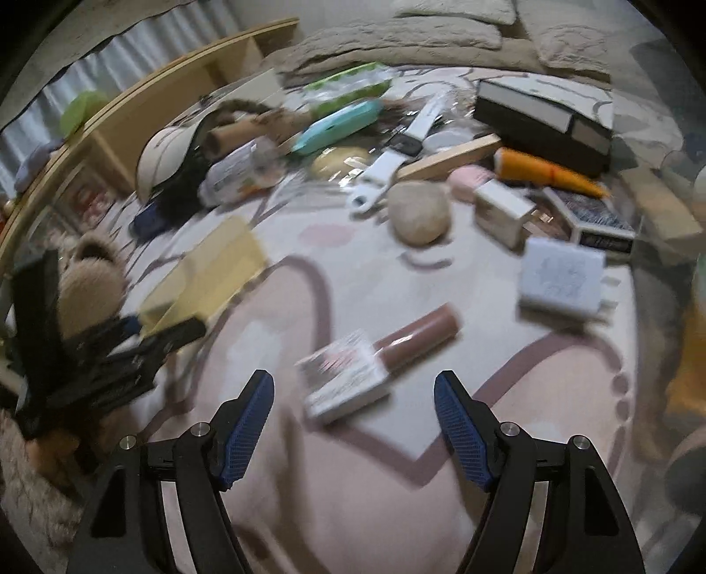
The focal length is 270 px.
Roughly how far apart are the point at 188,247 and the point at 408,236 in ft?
0.876

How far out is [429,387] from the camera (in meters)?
0.125

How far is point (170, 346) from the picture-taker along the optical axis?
0.152m

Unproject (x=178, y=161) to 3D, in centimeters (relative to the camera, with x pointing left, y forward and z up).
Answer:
(27.6, 31.4, 22.0)

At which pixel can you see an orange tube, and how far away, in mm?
[542, 170], 143 mm

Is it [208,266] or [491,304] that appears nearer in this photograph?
[491,304]

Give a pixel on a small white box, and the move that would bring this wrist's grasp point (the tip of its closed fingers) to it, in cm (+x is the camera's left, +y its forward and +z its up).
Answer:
(344,379), offset (0.6, -0.5, 0.1)

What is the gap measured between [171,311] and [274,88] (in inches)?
27.04

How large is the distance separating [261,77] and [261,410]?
29.48 inches

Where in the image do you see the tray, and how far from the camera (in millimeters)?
[207,273], 179 millimeters

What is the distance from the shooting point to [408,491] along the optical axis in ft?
0.323

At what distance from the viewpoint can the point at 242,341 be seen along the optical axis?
0.570ft

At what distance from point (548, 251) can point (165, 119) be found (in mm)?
1199

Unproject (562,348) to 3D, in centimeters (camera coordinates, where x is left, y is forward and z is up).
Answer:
(-10.7, 11.0, -2.3)

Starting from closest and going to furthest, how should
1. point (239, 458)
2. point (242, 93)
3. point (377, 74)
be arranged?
point (239, 458)
point (377, 74)
point (242, 93)

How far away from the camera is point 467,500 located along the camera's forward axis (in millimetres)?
88

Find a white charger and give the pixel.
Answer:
(560,282)

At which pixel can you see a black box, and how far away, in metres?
(542, 115), 0.135 metres

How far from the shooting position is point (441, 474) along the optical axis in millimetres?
99

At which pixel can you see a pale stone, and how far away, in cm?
[419,216], 17.5 cm

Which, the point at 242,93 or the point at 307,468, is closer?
the point at 307,468

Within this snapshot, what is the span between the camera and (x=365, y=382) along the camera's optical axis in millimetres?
120

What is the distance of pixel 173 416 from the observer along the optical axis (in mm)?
151
